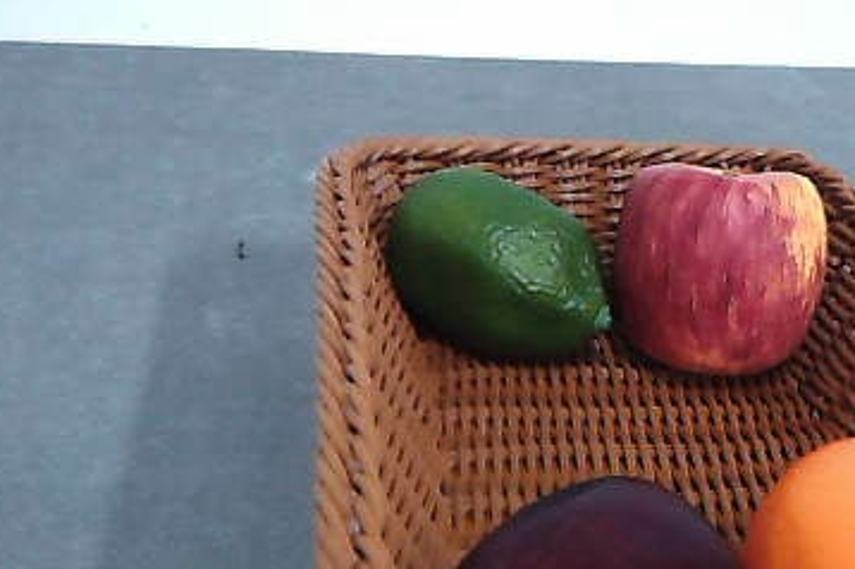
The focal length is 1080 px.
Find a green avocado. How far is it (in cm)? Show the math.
Position in the image: (495, 268)
Endpoints: (393, 219), (609, 321)
Apparent size = sqrt((609 - 393)^2 + (321 - 219)^2) = 239 px
Real size: about 8.1 cm
Distance = focal length * real size / apparent size = 1080 * 8.1 / 239 = 36.6 cm
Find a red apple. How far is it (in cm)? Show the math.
Position in the image: (720, 247)
Endpoints: (614, 262), (822, 279)
Apparent size = sqrt((822 - 614)^2 + (279 - 262)^2) = 209 px
Real size: about 6.7 cm
Distance = focal length * real size / apparent size = 1080 * 6.7 / 209 = 34.6 cm
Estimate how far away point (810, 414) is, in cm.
36.7
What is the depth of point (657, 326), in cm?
35.4
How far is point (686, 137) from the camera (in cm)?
62.4
